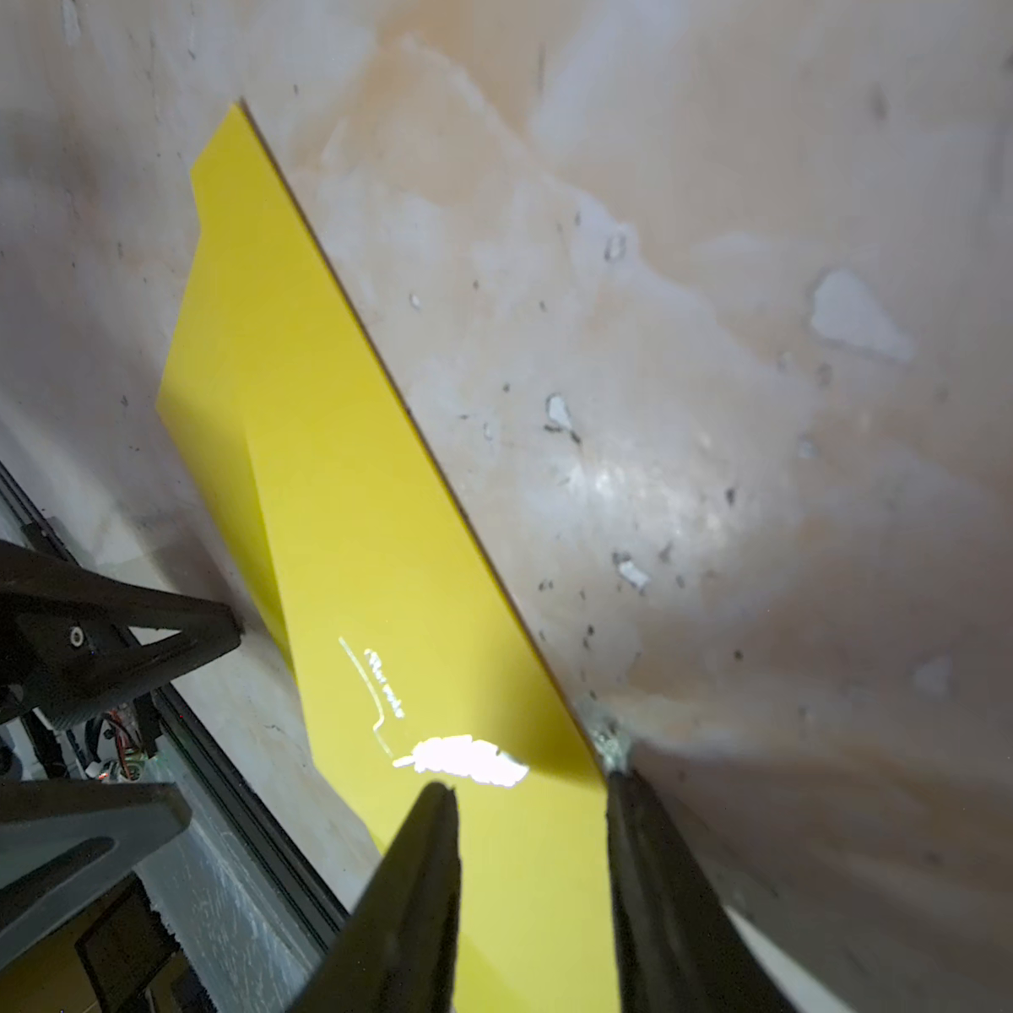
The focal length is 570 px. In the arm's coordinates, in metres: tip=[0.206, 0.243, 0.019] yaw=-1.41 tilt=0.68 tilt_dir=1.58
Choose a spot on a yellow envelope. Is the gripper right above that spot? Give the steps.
Yellow envelope: at (422, 677)
Spot straight below the gripper: (572, 773)
Gap right in the picture ≈ -0.041 m
Gap up in the picture ≈ -0.001 m
Picture right, in the arm's axes = (cos(yaw), sin(yaw)) = (cos(-1.41), sin(-1.41)) = (0.160, -0.987)
Picture up, in the arm's axes = (-sin(yaw), cos(yaw)) = (0.987, 0.160)
Move = gap right × picture right + gap up × picture up = -0.041 × (0.160, -0.987) + (-0.001) × (0.987, 0.160) = (-0.008, 0.040) m
Goal = tip + move = (0.206, 0.243) + (-0.008, 0.040) = (0.198, 0.283) m
Length of the move = √((-0.008)² + 0.040²) = 0.041 m
Lined up (within 0.02 m)? 0.041 ≥ 0.02, so no
